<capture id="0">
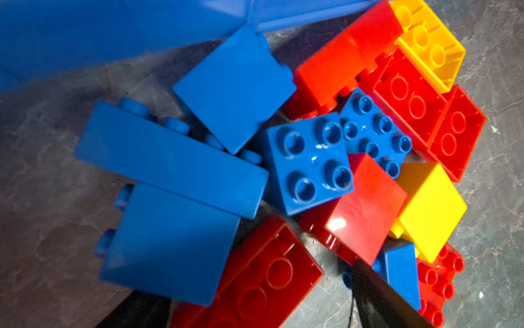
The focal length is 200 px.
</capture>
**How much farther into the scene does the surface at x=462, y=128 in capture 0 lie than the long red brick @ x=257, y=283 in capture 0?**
3.5 cm

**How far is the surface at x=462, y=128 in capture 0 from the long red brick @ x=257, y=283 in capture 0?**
15.1 cm

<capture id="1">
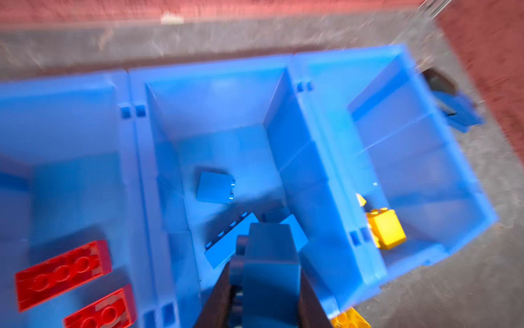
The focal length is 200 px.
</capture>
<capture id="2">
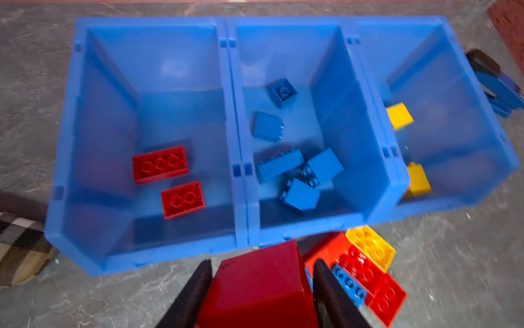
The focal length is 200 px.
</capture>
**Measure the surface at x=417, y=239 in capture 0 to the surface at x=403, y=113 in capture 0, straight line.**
6.4 cm

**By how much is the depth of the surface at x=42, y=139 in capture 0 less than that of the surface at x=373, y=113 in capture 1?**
21.3 cm

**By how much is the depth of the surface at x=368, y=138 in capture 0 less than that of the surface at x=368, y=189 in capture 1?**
19.7 cm

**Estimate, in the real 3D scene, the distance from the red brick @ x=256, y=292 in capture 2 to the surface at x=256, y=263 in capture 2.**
1.6 cm

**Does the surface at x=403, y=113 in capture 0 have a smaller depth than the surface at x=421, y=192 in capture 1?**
yes

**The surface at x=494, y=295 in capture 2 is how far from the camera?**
29.4 cm

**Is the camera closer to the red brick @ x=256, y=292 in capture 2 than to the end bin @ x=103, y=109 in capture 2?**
yes

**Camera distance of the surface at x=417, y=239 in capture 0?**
10.2 cm

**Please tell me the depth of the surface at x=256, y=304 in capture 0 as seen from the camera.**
9.2 cm

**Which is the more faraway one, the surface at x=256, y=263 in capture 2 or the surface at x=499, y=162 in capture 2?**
the surface at x=499, y=162 in capture 2

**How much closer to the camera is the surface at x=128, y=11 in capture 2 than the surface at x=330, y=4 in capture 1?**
6.5 cm

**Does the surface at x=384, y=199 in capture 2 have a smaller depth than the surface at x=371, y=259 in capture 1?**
no

